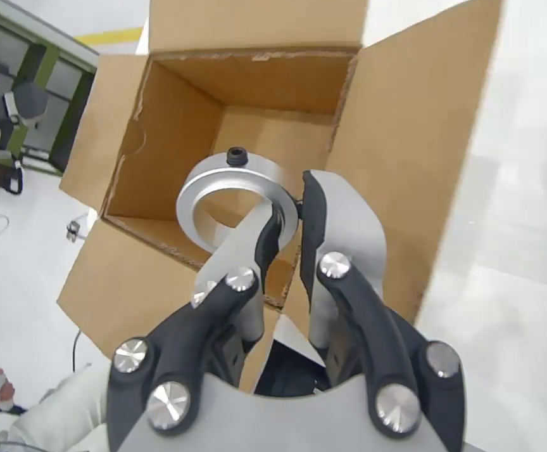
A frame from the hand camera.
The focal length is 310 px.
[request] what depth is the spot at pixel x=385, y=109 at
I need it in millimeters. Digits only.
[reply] 189
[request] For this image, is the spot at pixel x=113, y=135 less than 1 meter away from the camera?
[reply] yes
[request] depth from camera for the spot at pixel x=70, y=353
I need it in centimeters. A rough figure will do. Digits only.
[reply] 173
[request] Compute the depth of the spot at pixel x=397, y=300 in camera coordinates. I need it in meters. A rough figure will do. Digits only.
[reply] 0.16
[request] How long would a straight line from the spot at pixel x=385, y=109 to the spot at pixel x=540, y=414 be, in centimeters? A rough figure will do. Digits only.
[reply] 34
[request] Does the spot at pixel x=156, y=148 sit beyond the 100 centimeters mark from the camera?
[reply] no
